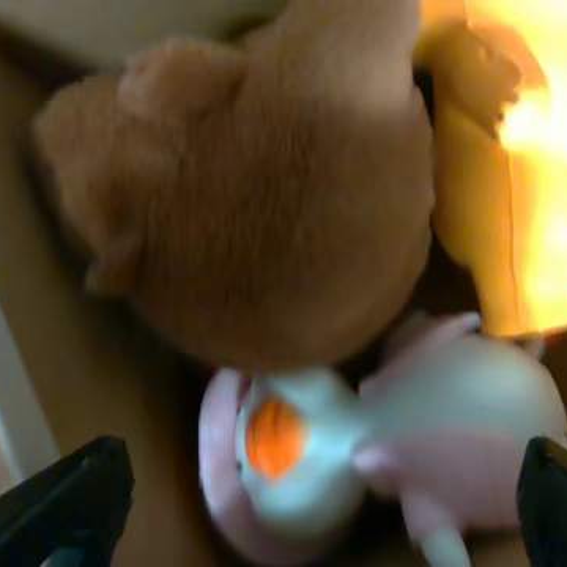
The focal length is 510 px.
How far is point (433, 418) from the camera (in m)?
0.127
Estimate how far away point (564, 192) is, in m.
0.126
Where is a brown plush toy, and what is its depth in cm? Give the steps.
Location: (237, 158)
Endpoints: (56, 206), (430, 172)
Span in pixels = √((430 - 56)² + (206 - 172)²) = 376 px
Actual span ≈ 8.9 cm
Depth = focal length · actual span / span in pixels = 510 · 8.9 / 376 = 12.1 cm
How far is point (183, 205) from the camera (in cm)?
11.3
